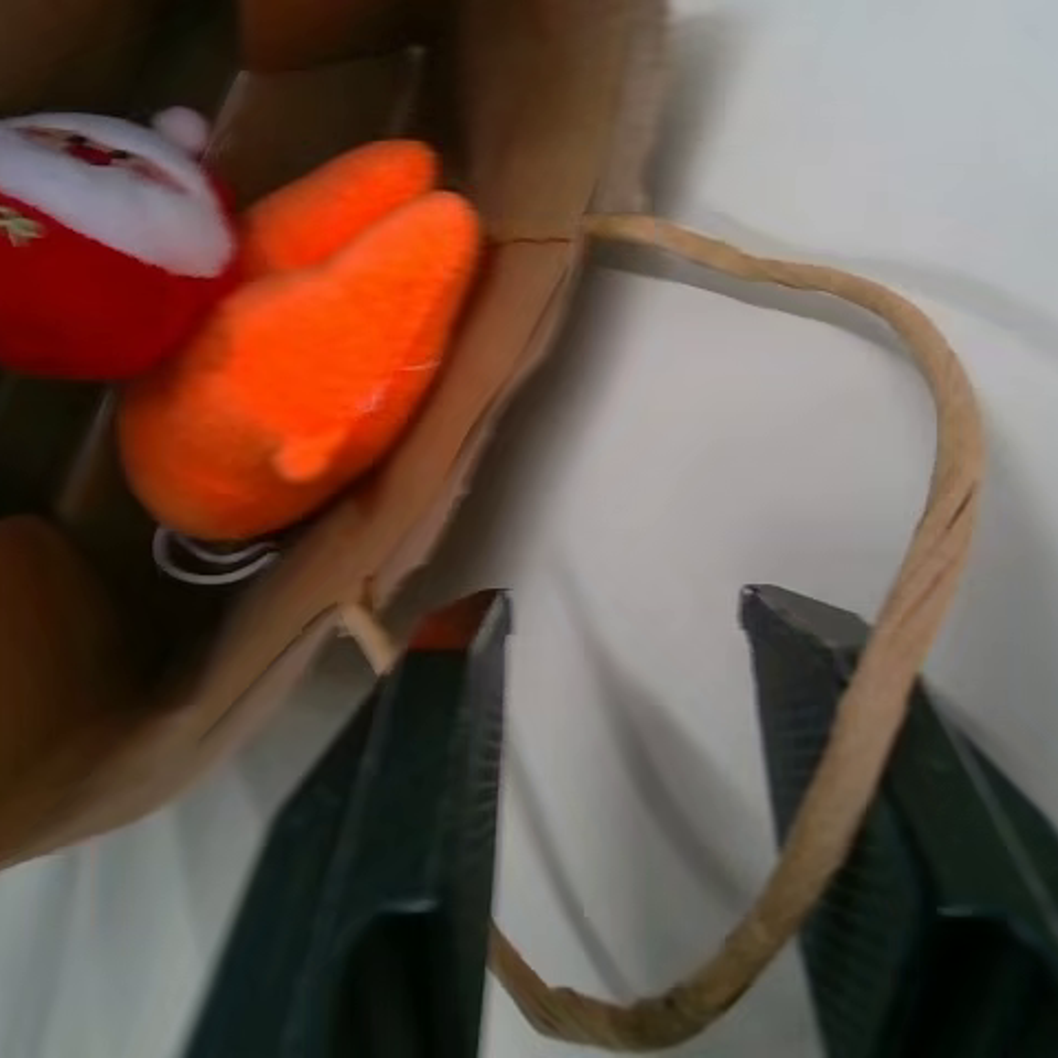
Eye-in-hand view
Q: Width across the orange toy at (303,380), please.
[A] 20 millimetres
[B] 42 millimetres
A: [B] 42 millimetres
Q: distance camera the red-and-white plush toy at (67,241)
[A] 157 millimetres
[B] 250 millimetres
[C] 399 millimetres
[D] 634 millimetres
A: [A] 157 millimetres
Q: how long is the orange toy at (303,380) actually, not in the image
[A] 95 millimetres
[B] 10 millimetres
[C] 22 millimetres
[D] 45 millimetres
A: [A] 95 millimetres
